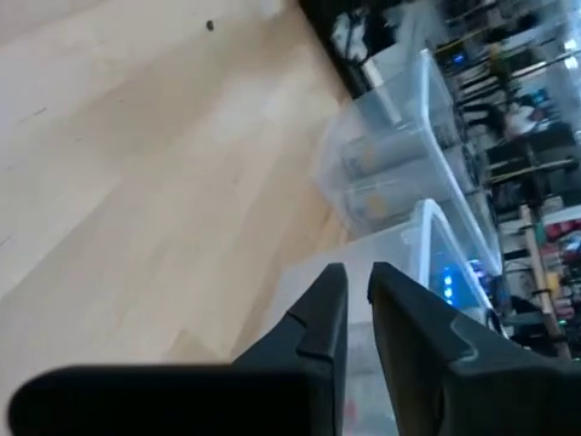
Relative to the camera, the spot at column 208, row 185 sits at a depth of 0.33 meters.
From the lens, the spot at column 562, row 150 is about 3.37 meters away.
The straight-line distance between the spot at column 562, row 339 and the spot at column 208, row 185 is 3.56 meters.
